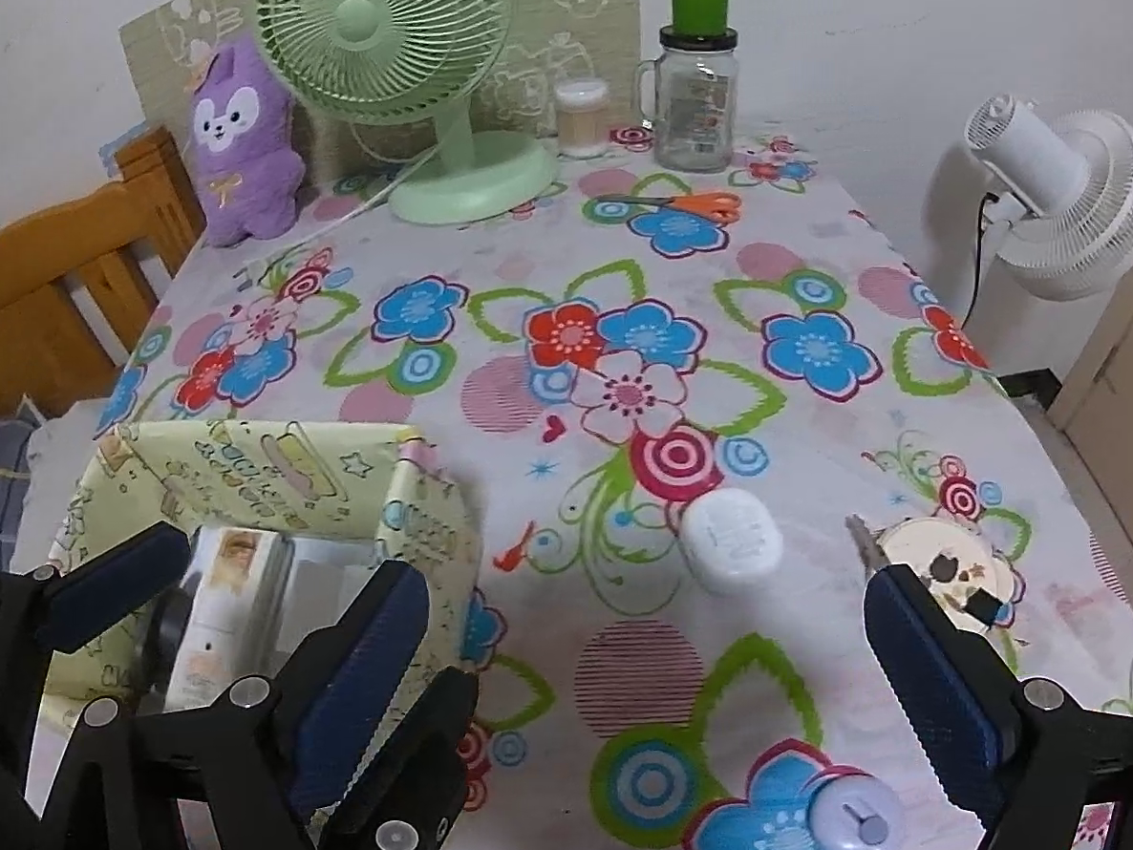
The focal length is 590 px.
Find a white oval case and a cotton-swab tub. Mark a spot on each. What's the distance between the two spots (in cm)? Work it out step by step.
White oval case: at (734, 543), depth ~ 26.5 cm
Cotton-swab tub: at (581, 118), depth ~ 54.2 cm
Offset across the image ~ 37.1 cm
Depth offset = 54.2 - 26.5 = 27.7 cm
Straight-line distance = sqrt(offset across the image**2 + depth offset**2) = sqrt(37.1**2 + 27.7**2) = 46.3 cm
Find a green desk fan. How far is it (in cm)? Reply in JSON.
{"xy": [393, 32], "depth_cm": 32.1}
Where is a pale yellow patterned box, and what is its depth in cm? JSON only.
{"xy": [421, 510], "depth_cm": 20.8}
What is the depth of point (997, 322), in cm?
104.3
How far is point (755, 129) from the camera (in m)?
0.626
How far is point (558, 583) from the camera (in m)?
0.274
